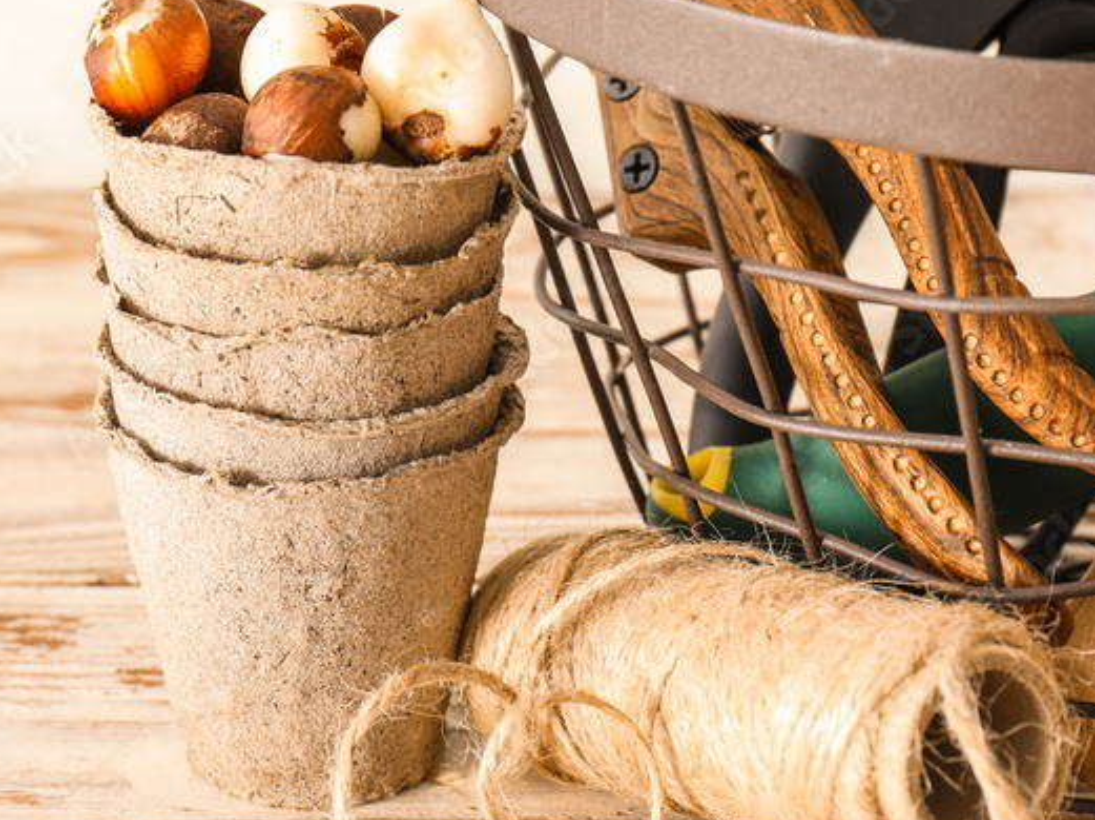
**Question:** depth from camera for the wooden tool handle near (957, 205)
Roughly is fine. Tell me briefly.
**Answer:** The wooden tool handle near (957, 205) sits about 491 mm away.

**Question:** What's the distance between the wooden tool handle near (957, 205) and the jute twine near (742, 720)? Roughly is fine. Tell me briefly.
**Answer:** Looks like 103 mm.

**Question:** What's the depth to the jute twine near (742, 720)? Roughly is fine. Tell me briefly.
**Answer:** Approximately 492 mm.

